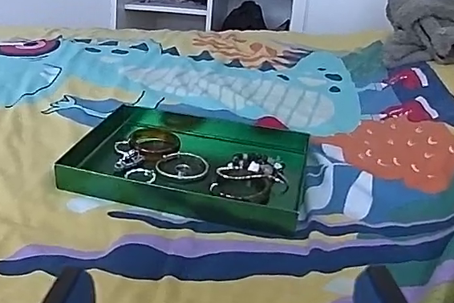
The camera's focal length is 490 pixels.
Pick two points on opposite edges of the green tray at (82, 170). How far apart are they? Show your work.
True span ≈ 31.1 cm
Opposite edges: (73, 146), (302, 186)
Apparent span = √((302 − 73)² + (186 − 146)²) = 232 px
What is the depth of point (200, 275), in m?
0.47
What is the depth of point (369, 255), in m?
0.49
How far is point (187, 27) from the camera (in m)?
2.10
